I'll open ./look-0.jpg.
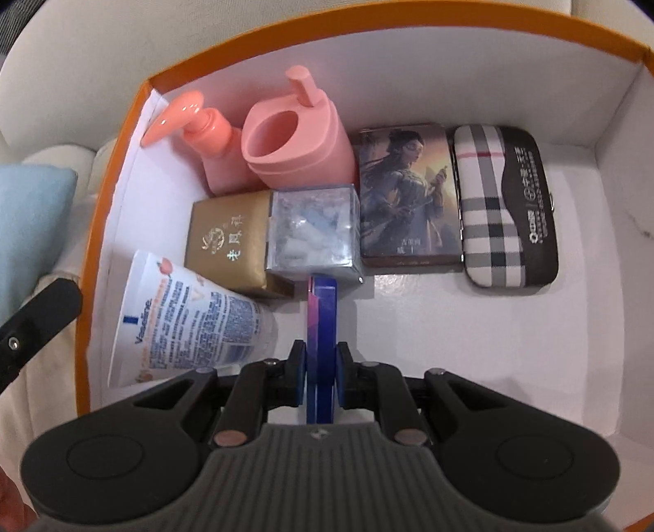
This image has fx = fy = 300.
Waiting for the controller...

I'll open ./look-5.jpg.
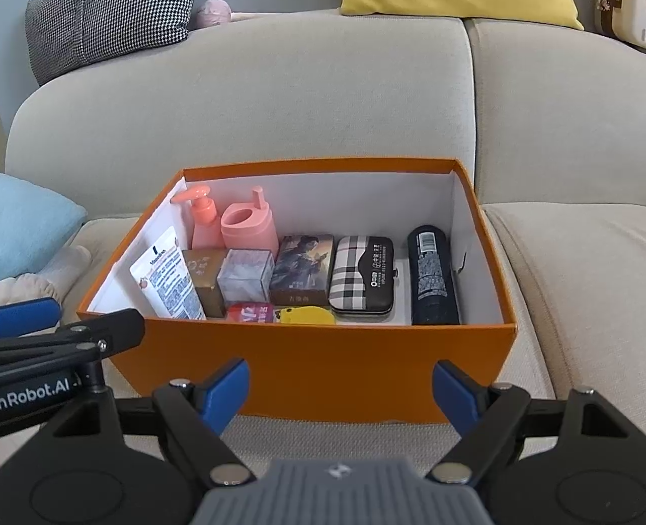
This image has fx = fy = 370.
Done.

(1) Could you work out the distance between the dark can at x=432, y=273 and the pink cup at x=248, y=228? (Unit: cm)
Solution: My estimate is 18.4 centimetres.
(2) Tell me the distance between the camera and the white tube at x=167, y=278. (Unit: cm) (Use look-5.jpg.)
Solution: It's 30.4 centimetres away.
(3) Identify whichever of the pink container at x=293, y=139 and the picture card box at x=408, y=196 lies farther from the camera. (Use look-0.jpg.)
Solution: The picture card box is further away.
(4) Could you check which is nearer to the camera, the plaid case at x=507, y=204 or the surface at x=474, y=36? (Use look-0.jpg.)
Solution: The surface at x=474, y=36 is in front.
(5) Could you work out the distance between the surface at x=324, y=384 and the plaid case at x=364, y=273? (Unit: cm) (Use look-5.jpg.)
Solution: Estimated: 15.4 centimetres.
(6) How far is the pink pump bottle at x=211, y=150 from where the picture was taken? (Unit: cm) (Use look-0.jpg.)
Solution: The pink pump bottle at x=211, y=150 sits about 15.0 centimetres away.
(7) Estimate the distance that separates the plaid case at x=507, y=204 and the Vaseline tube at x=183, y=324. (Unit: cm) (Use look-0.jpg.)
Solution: About 17.9 centimetres, straight-line.
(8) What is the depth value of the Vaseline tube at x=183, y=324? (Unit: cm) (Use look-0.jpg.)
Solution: It's roughly 11.4 centimetres from the lens.
